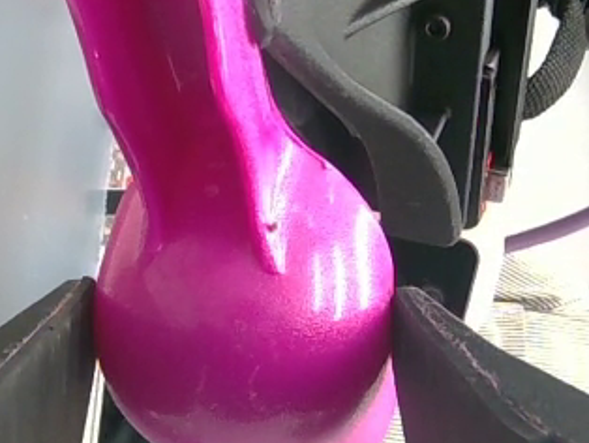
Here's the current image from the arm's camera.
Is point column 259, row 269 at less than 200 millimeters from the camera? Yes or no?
yes
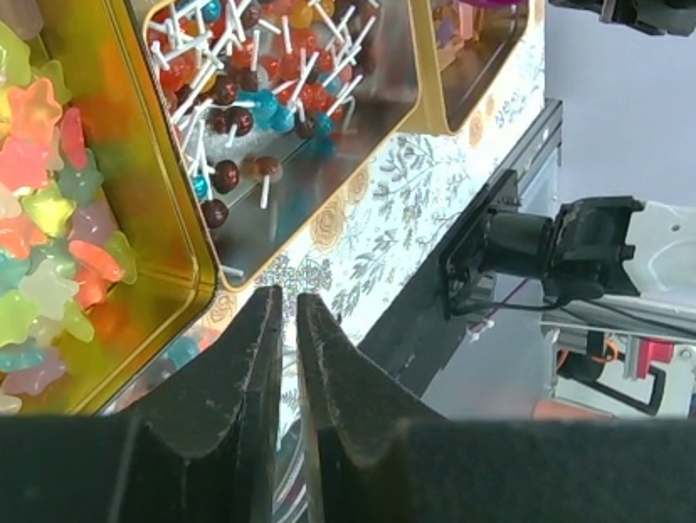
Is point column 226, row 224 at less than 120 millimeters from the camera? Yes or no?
no
